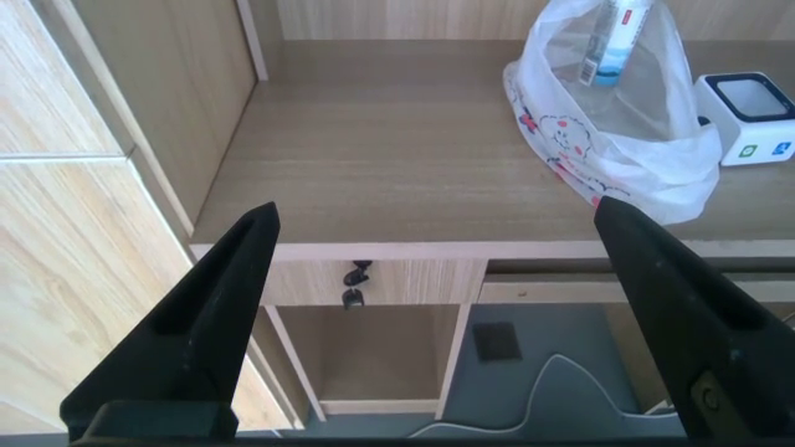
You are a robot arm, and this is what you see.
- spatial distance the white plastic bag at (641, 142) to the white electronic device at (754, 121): 21.9cm.
